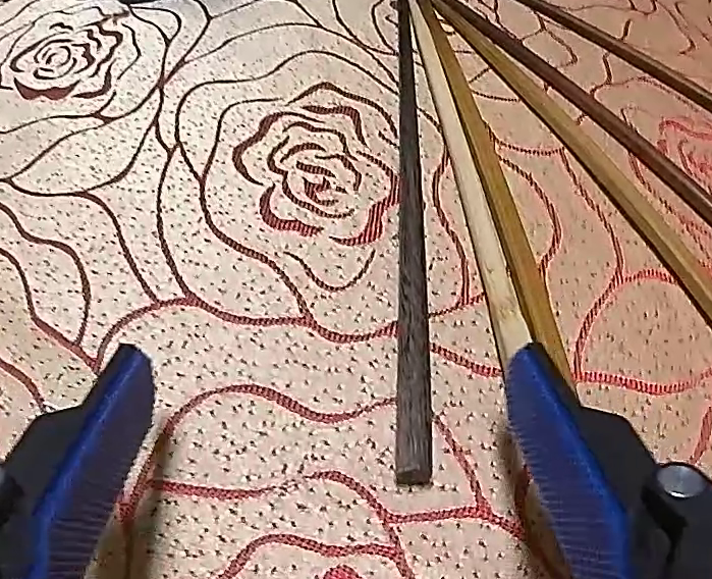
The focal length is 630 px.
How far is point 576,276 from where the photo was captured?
0.17m

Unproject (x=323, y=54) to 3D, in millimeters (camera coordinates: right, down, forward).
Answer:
(-13, -94, 239)

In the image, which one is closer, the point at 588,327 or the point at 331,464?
the point at 331,464

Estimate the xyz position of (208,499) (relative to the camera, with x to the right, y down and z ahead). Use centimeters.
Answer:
(-3.0, 4.5, 12.5)

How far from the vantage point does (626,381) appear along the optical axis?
14.4 cm

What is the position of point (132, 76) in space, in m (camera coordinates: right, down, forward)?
(-0.089, -0.083, 0.229)

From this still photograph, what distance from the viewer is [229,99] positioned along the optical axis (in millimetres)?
218

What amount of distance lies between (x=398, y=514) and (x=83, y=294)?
100mm

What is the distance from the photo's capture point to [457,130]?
20.3 centimetres

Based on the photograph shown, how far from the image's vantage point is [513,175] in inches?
7.55

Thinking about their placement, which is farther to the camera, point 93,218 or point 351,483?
point 93,218

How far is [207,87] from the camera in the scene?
0.22 meters

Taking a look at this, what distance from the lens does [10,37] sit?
258 millimetres

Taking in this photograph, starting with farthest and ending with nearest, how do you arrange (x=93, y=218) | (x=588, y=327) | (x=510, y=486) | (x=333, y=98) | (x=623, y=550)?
(x=333, y=98), (x=93, y=218), (x=588, y=327), (x=510, y=486), (x=623, y=550)

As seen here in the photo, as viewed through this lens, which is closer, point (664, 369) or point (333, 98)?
point (664, 369)

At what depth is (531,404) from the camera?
10.8cm

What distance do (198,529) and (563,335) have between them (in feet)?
0.32

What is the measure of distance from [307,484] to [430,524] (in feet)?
0.09

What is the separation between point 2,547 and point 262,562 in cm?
6.0

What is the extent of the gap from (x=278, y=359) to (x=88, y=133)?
11.9cm

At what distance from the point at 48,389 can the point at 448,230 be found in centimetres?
11.5

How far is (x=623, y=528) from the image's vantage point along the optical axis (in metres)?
0.07

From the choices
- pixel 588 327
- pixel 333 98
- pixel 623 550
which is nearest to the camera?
pixel 623 550
